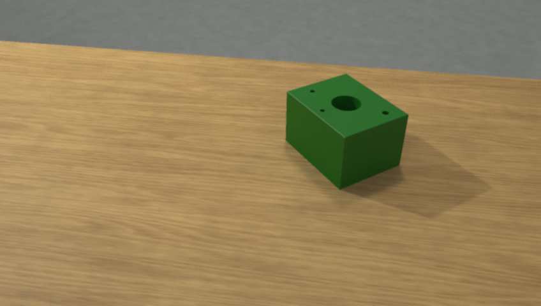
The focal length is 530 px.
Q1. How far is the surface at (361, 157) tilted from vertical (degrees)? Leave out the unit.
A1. 0

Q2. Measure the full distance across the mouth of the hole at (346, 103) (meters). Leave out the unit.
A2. 0.029

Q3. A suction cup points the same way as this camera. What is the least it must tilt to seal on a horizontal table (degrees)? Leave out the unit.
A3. 54

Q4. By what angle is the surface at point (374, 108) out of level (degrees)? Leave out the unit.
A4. 0

